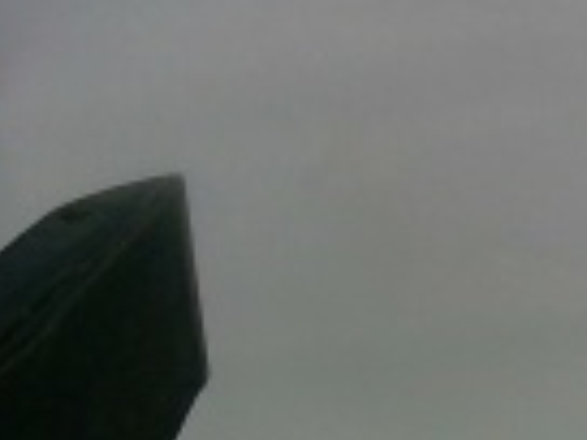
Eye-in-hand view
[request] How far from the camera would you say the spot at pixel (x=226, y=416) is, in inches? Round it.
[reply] About 9 in.
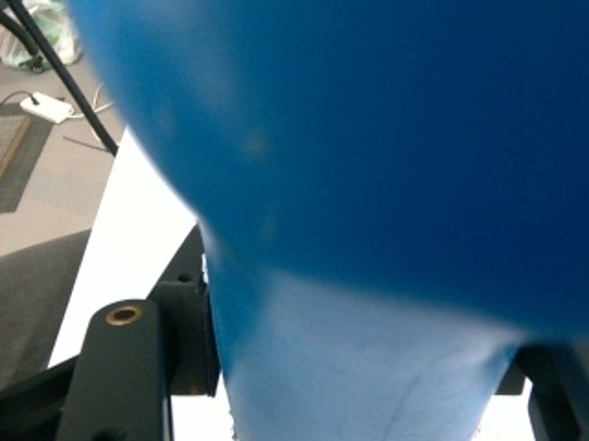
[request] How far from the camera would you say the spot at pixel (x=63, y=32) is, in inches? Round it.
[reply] About 84 in.
